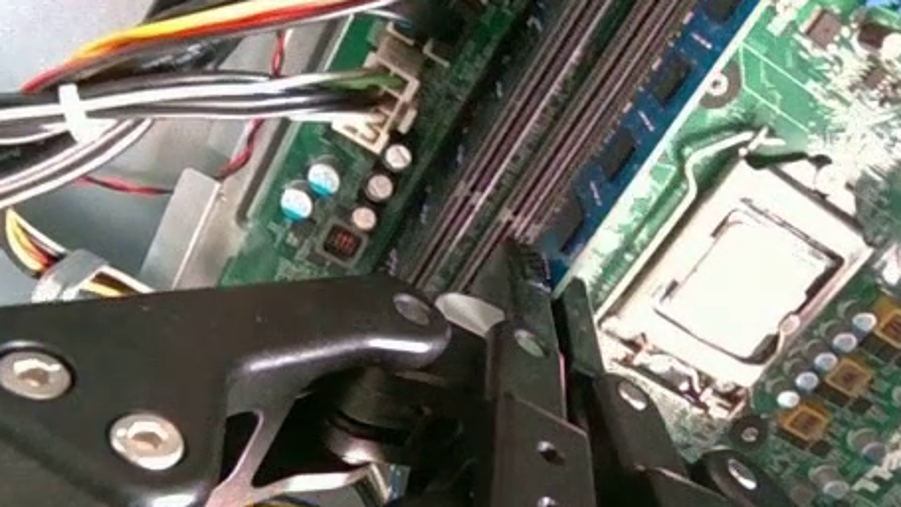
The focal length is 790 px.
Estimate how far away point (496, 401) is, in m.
0.103
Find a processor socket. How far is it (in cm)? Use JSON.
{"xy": [719, 296], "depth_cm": 20.6}
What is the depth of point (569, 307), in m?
0.153
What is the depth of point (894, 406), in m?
0.231
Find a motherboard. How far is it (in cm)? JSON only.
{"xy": [812, 157], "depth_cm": 19.1}
